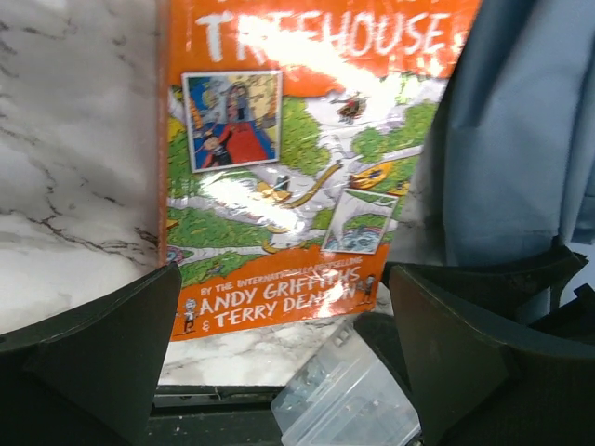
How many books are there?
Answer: There is one book.
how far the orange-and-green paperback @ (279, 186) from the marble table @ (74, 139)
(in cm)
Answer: 8.5
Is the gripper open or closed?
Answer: The gripper is open.
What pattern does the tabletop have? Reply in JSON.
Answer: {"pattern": "marble veining"}
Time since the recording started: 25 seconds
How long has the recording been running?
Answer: The recording has been running for 25 seconds.
